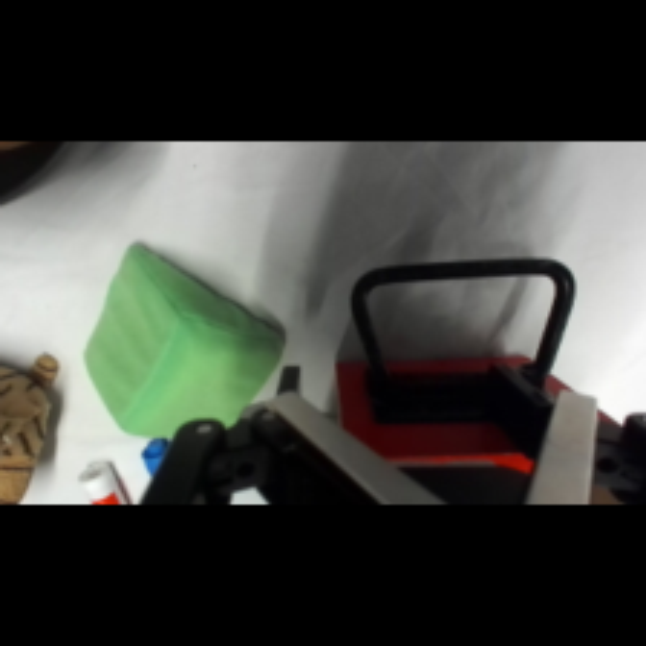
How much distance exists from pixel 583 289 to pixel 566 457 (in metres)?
0.16

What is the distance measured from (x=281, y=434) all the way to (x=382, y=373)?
98 mm

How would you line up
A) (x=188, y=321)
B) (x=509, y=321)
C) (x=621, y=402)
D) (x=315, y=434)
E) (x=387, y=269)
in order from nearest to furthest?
(x=315, y=434)
(x=188, y=321)
(x=387, y=269)
(x=509, y=321)
(x=621, y=402)

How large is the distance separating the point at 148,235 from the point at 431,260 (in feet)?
0.51

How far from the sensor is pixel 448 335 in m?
0.21

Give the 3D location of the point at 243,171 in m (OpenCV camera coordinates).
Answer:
(-0.041, -0.080, 0.179)

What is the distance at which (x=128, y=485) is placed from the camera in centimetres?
24.9

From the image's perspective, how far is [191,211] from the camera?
185 mm

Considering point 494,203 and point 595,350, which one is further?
point 595,350

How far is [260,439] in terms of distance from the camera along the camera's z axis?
104 millimetres

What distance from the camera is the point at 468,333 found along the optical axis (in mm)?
213

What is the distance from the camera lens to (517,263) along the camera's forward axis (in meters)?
0.18

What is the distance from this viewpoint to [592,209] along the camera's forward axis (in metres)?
0.19

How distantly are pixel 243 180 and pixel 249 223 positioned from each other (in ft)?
0.07

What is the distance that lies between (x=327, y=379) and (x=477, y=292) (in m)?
0.10

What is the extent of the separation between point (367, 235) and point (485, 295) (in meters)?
0.08

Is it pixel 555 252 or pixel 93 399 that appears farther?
pixel 93 399

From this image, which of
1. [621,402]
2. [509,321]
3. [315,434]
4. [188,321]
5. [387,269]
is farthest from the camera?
[621,402]

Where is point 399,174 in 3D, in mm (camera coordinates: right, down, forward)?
(39, -80, 181)

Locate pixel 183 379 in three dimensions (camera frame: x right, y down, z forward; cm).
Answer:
(-6.8, 2.5, 16.8)

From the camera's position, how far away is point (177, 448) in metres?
0.09

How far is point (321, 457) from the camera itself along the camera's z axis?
0.09m

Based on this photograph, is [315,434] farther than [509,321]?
No
